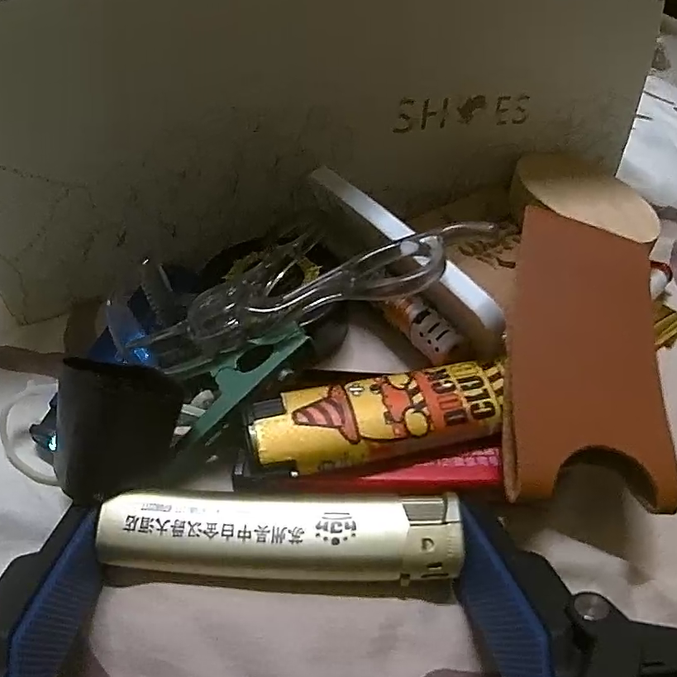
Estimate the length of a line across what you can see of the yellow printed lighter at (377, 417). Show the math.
Actual size ≈ 2.1 cm
Edges: (371, 377), (385, 461)
Size in the image = √((385 − 371)² + (461 − 377)²) = 85 px
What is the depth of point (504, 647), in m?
0.076
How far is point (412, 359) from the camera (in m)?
0.150
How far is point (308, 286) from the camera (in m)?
0.128
